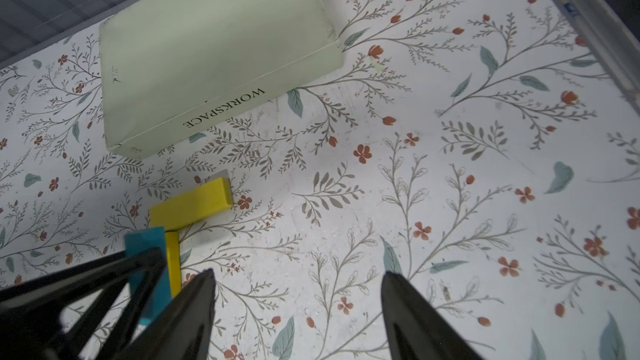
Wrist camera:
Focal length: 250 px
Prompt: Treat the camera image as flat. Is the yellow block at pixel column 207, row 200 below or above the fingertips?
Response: Above.

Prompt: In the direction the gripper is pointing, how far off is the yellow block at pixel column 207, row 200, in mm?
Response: 138 mm.

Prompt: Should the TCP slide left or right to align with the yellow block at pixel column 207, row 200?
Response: Left.

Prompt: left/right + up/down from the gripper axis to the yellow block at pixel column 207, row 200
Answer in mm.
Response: Left by 96 mm, then down by 69 mm.

